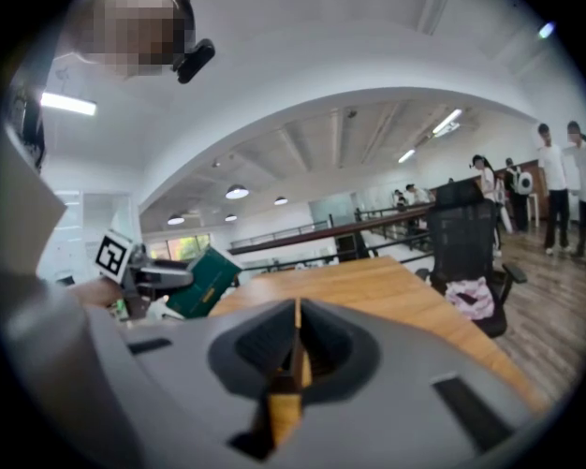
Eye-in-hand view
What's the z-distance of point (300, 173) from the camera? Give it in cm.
632.1cm, roughly.
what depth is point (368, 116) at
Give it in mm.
Around 2812mm.
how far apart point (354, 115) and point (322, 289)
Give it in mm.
Around 3026mm, point to point.
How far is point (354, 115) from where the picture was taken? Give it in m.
Around 2.019m.
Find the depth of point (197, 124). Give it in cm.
Maybe 133.3cm.
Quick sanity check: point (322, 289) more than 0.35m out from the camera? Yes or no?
yes
